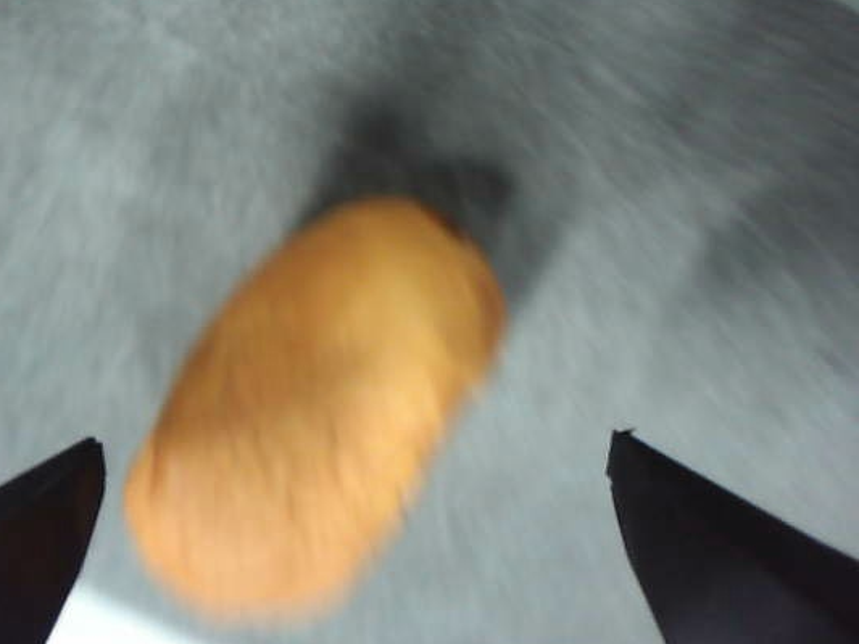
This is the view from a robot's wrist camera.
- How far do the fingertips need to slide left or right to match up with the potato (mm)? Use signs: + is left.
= +7
